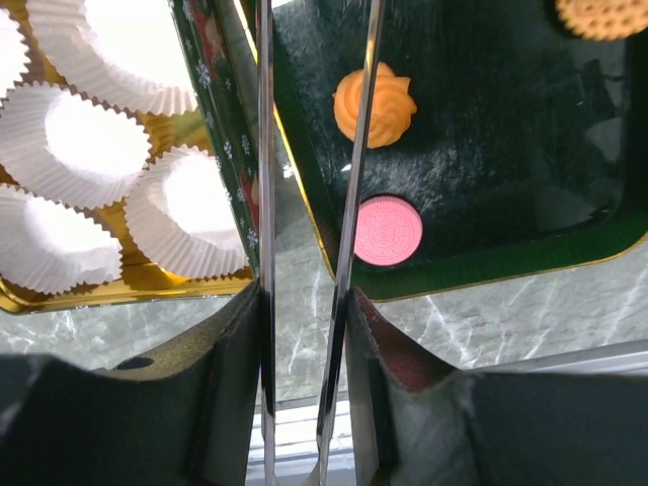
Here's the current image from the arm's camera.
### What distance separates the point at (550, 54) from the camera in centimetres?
Approximately 19.1 centimetres.

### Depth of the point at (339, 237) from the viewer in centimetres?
Approximately 24.6 centimetres.

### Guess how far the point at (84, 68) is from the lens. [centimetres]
Approximately 19.3 centimetres.

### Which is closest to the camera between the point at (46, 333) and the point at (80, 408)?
The point at (80, 408).

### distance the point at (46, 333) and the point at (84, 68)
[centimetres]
Approximately 23.8 centimetres.

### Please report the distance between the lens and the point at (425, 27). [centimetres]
Approximately 19.1 centimetres.

